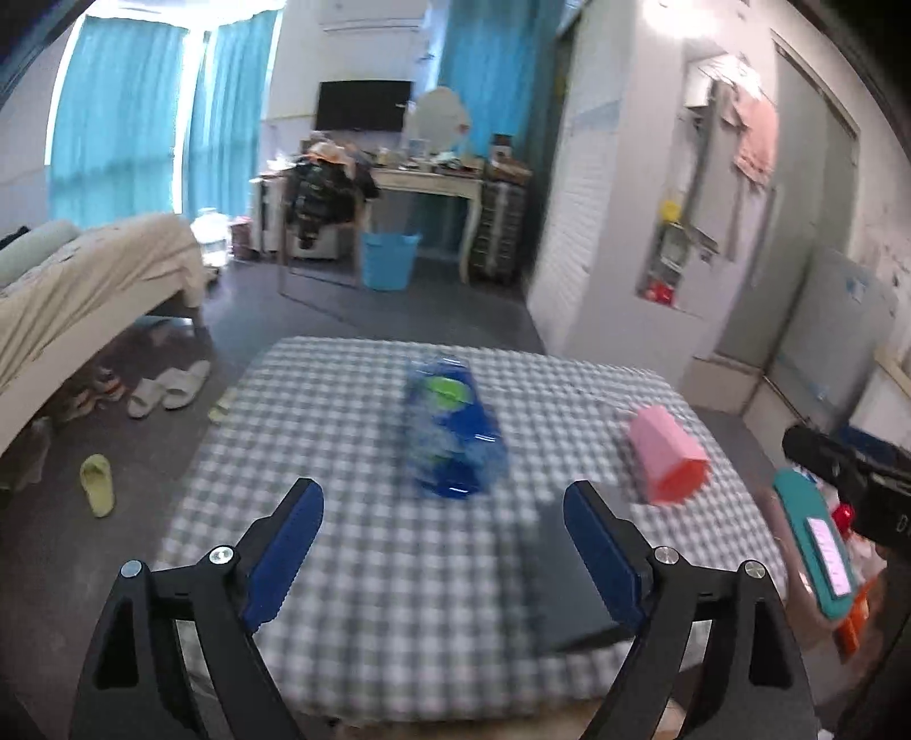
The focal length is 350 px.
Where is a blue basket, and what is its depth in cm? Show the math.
Pixel: (387, 260)
Endpoints: (362, 261), (413, 263)
Span in pixels = sqrt((413 - 362)**2 + (263 - 261)**2) = 51 px
Physical span ~ 28.7 cm
Distance = focal length * physical span / span in pixels = 350 * 28.7 / 51 = 197.0 cm
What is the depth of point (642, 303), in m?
1.12
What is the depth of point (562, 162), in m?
1.56
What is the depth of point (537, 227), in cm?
213.5
